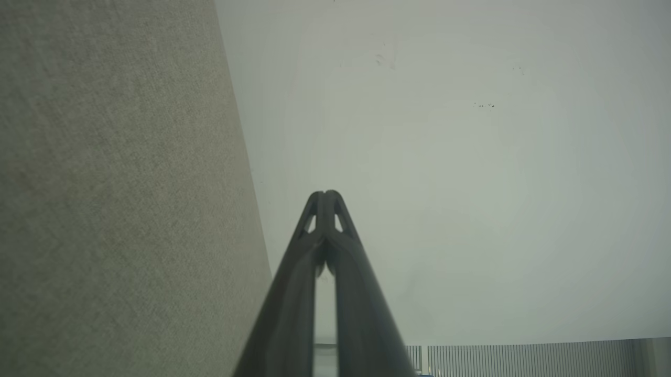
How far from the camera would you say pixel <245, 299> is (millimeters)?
That's 379 millimeters.
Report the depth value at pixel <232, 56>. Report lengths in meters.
0.520 meters, roughly.
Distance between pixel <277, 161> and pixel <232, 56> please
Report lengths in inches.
roughly 10.0 inches
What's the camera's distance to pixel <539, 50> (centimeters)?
50.5 centimeters from the camera.
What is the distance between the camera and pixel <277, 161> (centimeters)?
65.8 centimeters, roughly.
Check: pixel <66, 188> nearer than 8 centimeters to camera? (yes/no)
no
